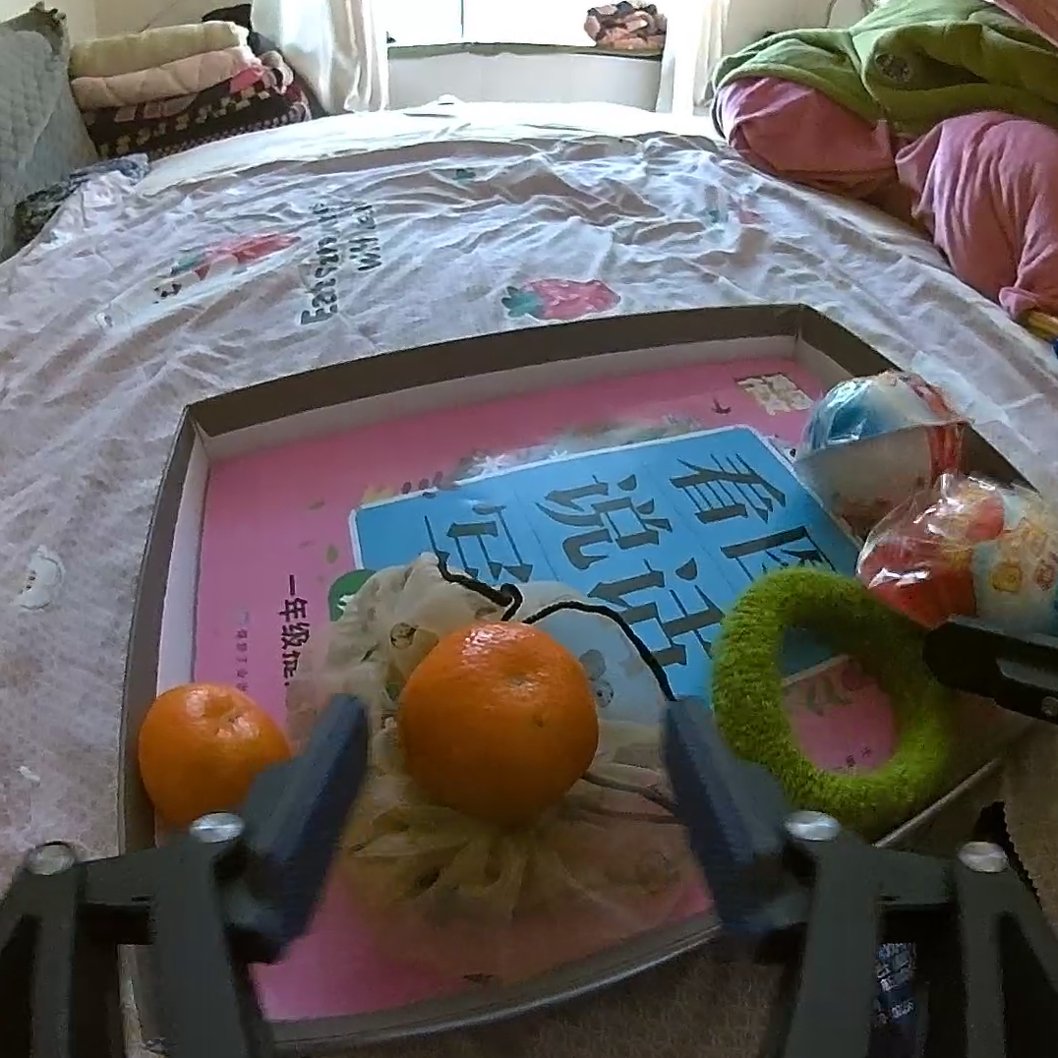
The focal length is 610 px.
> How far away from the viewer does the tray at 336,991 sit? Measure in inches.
4.1 inches
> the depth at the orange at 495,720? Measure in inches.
4.2 inches
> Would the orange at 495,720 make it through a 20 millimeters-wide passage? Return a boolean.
false
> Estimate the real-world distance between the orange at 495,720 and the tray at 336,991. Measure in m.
0.075 meters
